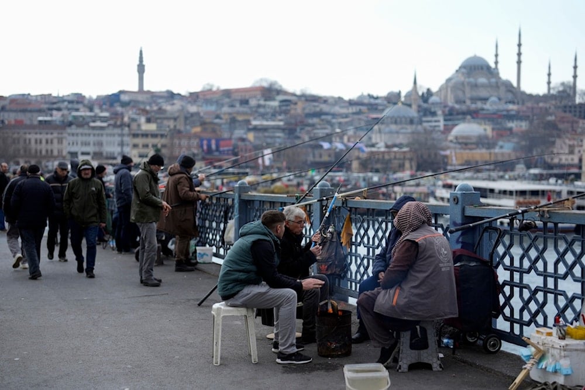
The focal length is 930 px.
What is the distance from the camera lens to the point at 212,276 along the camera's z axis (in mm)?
9133

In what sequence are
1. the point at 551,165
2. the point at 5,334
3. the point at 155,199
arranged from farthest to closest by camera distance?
the point at 551,165
the point at 155,199
the point at 5,334

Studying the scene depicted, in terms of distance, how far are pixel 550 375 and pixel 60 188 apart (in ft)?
24.5

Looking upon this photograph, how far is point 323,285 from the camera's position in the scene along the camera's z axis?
588cm

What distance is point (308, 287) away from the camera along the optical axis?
5586mm

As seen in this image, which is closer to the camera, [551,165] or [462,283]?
[462,283]

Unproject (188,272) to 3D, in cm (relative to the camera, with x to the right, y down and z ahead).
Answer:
(-107, 79, 955)

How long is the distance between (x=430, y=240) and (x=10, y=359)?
8.35ft

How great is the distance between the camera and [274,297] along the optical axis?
5.40 m

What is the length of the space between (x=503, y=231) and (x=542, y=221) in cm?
31

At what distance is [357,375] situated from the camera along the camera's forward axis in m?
4.48

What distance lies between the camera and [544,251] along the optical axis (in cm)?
509

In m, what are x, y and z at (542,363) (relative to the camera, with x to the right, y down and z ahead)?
(1.24, 0.84, 4.61)

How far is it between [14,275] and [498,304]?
18.6ft

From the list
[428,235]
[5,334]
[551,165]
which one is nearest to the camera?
[428,235]

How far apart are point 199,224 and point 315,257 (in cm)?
519

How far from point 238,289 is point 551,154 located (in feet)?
8.82

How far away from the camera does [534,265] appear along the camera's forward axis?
205 inches

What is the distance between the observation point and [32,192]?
9.02 meters

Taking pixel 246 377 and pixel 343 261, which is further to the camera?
pixel 343 261

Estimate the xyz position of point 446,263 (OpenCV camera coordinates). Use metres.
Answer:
(0.84, 0.38, 5.08)

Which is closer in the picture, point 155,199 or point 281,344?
point 281,344

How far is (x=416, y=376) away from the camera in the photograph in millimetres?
5047
